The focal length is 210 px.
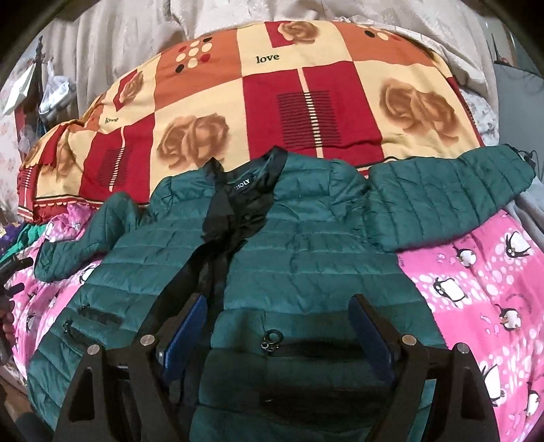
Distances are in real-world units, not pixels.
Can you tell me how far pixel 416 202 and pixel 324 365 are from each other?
0.269 meters

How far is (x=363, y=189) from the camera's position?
34.5 centimetres

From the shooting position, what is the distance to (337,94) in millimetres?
356

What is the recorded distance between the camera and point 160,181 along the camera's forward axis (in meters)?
0.409

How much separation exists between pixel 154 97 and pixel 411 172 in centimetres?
65.3

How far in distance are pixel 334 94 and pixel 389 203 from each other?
0.276 m

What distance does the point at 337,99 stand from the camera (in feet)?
1.174

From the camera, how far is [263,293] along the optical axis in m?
0.187

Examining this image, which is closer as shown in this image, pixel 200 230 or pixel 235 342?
pixel 235 342

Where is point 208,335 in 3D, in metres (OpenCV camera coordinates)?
(-0.052, 0.076, 0.150)

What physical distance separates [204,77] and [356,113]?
379mm

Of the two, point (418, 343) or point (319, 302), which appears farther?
point (319, 302)

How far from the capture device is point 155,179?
0.446 metres

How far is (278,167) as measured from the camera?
1.214 feet

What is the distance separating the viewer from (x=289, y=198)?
371 mm

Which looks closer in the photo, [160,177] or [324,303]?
[324,303]

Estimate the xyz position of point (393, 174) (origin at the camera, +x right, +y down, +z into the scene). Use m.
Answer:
(0.200, -0.109, 0.297)

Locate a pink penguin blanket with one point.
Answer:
[483,289]

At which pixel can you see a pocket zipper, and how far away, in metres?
[272,338], 0.148 metres

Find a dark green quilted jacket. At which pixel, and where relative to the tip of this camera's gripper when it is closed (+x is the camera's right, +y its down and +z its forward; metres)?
(306, 258), offset (0.036, -0.016, 0.106)

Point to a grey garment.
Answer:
[534, 204]
